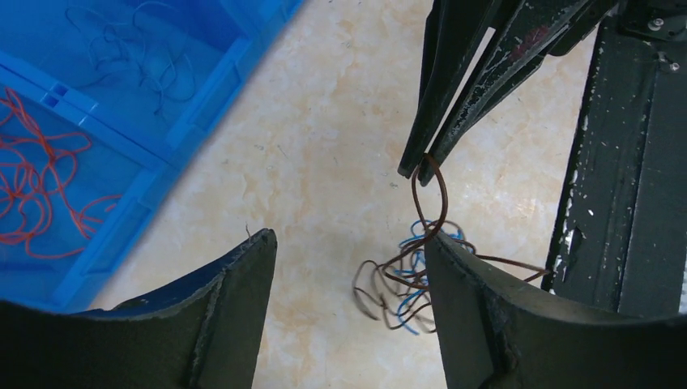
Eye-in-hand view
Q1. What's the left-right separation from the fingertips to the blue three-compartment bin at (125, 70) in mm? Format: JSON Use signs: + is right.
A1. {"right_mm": -249}

